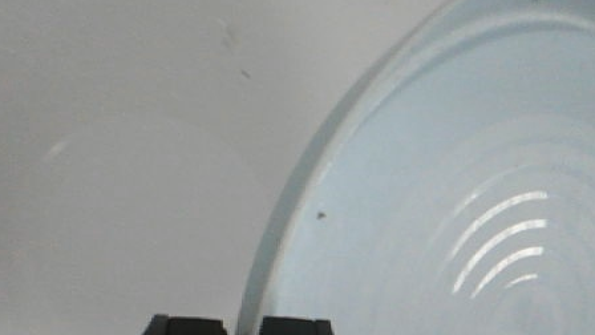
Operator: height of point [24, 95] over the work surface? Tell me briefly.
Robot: Measured up from the work surface, point [24, 95] is at 0.000m.
